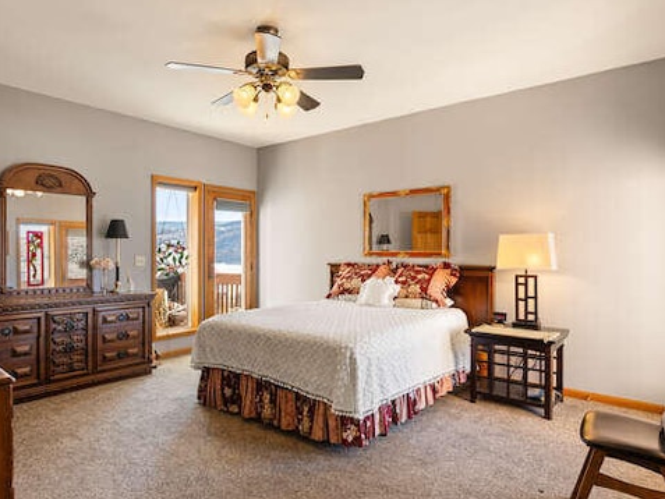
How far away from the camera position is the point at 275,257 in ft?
20.7

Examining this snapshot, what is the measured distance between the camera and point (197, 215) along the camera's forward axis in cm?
568

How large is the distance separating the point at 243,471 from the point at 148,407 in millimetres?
1439

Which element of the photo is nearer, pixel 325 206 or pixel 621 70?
pixel 621 70

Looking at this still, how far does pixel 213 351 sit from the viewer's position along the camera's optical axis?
11.5 feet

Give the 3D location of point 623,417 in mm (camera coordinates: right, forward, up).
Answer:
(1457, 2257, -846)

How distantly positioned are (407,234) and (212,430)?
2976 mm

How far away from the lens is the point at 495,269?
4.41 m

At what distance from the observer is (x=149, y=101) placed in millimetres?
4435

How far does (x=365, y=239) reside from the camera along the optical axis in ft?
17.7

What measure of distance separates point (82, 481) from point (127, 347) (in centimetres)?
214

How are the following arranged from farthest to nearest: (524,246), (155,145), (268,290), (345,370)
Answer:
(268,290) > (155,145) > (524,246) > (345,370)

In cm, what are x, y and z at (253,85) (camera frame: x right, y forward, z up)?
(-53, 294, 109)

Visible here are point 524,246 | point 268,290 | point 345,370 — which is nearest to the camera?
point 345,370

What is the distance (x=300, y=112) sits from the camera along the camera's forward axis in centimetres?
491

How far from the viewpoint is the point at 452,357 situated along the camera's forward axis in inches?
153

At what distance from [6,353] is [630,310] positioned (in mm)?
5224

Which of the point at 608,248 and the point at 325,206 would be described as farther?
the point at 325,206

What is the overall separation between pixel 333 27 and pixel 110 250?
335 cm

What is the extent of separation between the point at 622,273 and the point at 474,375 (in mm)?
1481

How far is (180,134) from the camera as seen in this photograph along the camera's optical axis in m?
5.46

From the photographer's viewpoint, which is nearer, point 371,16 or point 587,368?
point 371,16

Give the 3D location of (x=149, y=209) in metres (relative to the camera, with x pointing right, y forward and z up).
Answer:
(-2.16, 5.09, 0.46)
